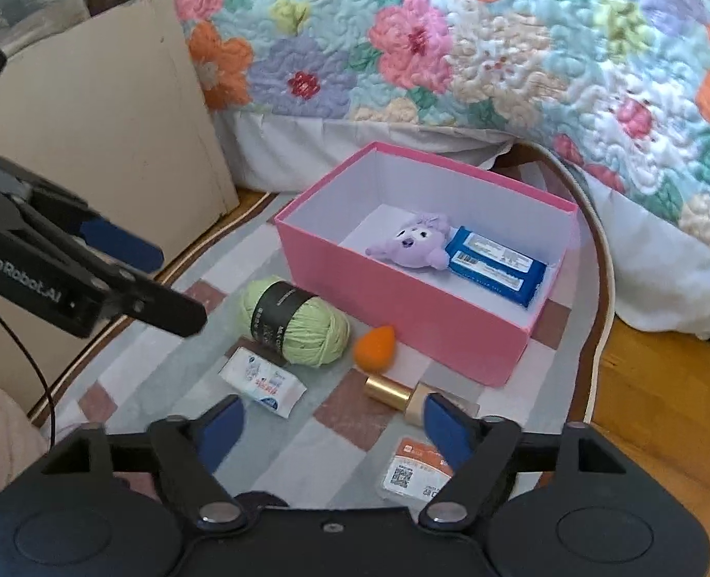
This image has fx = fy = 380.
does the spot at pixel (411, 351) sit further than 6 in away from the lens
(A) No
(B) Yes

B

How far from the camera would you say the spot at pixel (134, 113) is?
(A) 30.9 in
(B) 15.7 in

B

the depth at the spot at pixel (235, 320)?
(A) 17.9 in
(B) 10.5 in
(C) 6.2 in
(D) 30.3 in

A

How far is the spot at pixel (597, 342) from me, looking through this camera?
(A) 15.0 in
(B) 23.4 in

A

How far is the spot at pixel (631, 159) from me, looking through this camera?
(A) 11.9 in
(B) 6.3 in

A

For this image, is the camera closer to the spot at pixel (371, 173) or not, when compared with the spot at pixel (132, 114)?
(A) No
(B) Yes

A

